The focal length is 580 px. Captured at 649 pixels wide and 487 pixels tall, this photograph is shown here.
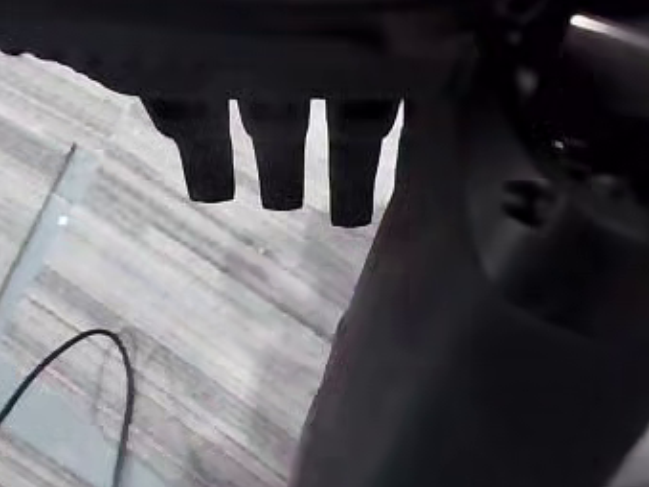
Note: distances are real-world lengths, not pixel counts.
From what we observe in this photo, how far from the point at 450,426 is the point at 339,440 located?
0.027m

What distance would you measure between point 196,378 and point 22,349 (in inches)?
8.88

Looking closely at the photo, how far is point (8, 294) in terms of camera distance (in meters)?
0.725

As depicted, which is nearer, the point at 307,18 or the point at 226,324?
the point at 307,18

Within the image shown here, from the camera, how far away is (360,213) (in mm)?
159

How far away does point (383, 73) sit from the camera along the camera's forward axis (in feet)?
0.201

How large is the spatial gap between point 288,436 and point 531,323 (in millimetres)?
654

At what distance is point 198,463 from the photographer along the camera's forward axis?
2.264ft

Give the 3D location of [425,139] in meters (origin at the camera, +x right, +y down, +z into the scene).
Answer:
(0.012, -0.012, 0.067)

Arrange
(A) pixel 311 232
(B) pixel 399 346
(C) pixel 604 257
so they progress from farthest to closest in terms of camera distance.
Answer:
1. (A) pixel 311 232
2. (B) pixel 399 346
3. (C) pixel 604 257

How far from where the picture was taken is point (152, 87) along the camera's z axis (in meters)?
0.070

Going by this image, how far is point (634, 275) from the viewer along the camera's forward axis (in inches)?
1.95

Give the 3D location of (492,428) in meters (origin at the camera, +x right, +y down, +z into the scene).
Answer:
(0.019, 0.021, 0.064)

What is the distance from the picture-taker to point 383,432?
0.076m

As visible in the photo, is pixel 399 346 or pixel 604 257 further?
pixel 399 346

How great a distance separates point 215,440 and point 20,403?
0.253 m

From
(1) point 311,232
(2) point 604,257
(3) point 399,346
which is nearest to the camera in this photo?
(2) point 604,257

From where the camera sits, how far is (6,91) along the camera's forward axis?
28.23 inches

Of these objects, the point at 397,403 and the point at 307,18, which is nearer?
the point at 307,18

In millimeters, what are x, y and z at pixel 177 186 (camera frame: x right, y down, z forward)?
(-173, -66, 682)

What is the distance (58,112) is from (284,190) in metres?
0.645

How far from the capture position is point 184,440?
27.23 inches

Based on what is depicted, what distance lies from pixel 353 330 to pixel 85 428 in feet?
2.369
